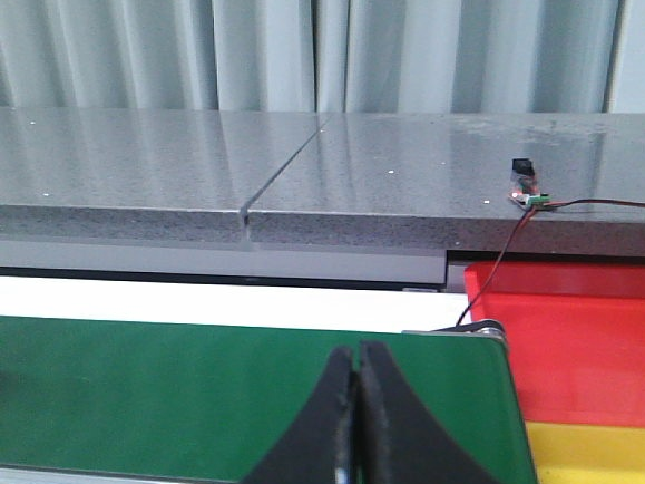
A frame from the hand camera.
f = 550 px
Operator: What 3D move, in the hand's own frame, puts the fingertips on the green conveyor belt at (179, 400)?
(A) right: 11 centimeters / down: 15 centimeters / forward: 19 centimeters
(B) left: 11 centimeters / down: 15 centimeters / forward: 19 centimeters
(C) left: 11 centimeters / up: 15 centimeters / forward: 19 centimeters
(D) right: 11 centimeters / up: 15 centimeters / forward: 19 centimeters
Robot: (B)
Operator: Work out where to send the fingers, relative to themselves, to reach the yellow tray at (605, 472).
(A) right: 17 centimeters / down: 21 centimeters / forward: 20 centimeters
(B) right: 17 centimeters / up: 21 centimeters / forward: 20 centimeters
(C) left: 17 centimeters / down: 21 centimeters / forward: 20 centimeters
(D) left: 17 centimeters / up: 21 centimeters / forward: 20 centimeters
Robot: (A)
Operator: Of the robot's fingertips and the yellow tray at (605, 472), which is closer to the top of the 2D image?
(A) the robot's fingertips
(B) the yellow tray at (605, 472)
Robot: (A)
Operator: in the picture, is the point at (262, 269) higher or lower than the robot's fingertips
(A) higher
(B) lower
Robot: (A)
